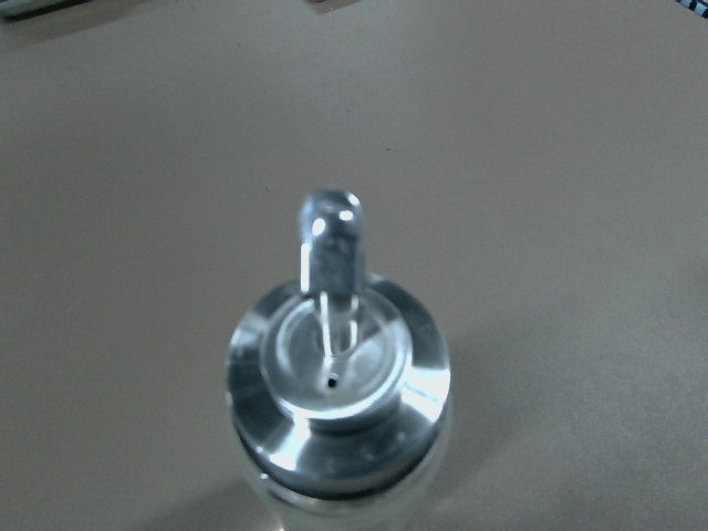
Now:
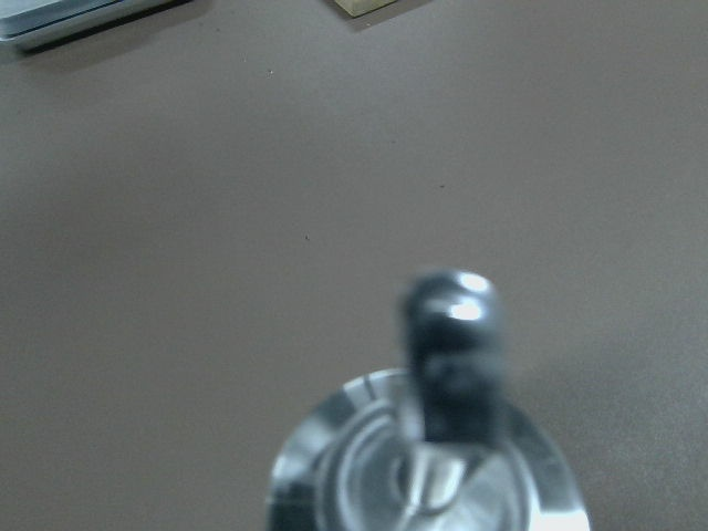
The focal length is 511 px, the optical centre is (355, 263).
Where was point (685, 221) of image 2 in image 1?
[591, 183]
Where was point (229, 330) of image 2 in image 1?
[195, 263]
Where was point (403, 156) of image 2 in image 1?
[355, 123]
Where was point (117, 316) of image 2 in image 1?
[94, 250]
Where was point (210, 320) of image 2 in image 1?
[178, 254]
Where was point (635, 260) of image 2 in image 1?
[546, 213]
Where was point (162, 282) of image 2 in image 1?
[135, 222]
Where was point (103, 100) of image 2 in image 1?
[82, 64]
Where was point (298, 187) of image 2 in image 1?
[261, 146]
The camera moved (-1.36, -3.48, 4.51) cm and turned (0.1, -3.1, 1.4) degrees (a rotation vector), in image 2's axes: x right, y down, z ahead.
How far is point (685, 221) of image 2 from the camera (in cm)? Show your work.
In image 1: (591, 183)
Lens distortion: small
Corrected for the turn = (591, 183) rotated by (-0.1, 3.1, -1.4) degrees = (623, 176)
Shift in x = 623 - 685 = -62 px
Pixels from centre = 623 - 355 = 268 px
Depth = (focal length * move right - pixels from centre * move ahead) / shift = (511 * (-1.36) - 268 * 4.51) / (-62) = (-694.96 - 1208.68) / (-62) = -1903.64 / (-62) = 30.7 cm
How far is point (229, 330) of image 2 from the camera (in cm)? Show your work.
In image 1: (195, 263)
Lens distortion: small
Corrected for the turn = (195, 263) rotated by (-0.1, 3.1, -1.4) degrees = (225, 267)
Shift in y = 267 - 330 = -63 px
Pixels from centre = 267 - 263 = 4 px
Depth = (focal length * move down - pixels from centre * move ahead) / shift = (511 * (-3.48) - 4 * 4.51) / (-63) = (-1778.28 - 18.04) / (-63) = -1796.32 / (-63) = 28.5 cm
